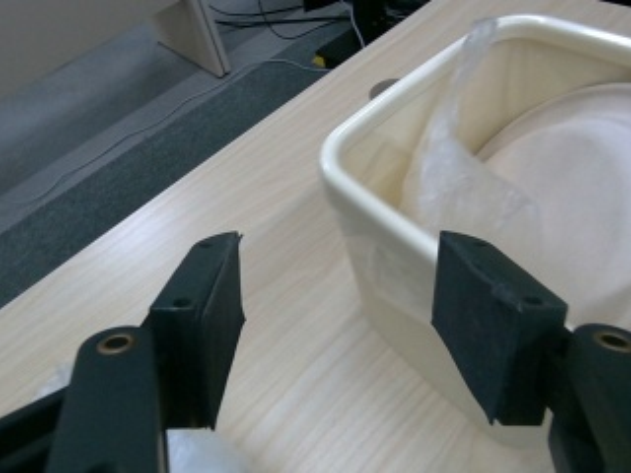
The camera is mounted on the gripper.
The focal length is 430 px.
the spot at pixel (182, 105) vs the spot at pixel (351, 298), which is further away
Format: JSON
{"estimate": "spot at pixel (182, 105)"}
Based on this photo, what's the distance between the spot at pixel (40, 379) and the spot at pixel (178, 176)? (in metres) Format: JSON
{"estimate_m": 1.133}
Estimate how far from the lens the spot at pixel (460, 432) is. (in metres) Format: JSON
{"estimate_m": 0.250}
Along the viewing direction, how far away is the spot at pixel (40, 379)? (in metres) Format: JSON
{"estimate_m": 0.314}
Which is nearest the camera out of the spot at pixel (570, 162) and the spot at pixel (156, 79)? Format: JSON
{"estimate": "spot at pixel (570, 162)"}
